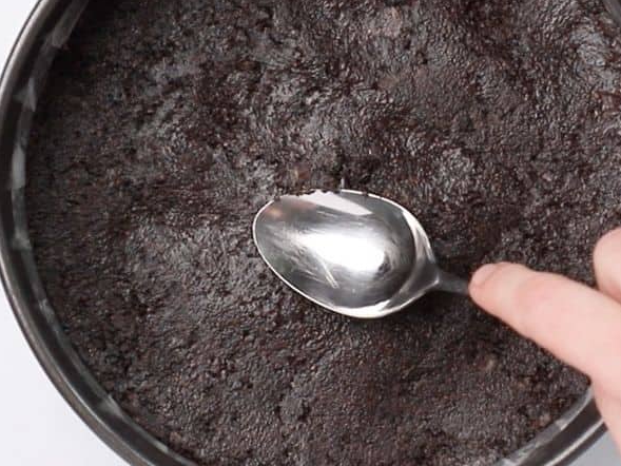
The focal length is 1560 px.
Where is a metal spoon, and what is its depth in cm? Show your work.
Position in the image: (350, 251)
Endpoints: (254, 222), (467, 286)
Span in pixels = sqrt((467 - 254)^2 + (286 - 222)^2) = 222 px
Physical span: about 7.4 cm
Distance from the camera = focal length * physical span / span in pixels = 1560 * 7.4 / 222 = 52.0 cm
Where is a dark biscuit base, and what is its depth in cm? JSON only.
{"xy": [330, 107], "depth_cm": 53.5}
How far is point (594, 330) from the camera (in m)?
0.401
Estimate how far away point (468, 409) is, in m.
0.538
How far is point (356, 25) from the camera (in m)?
0.536
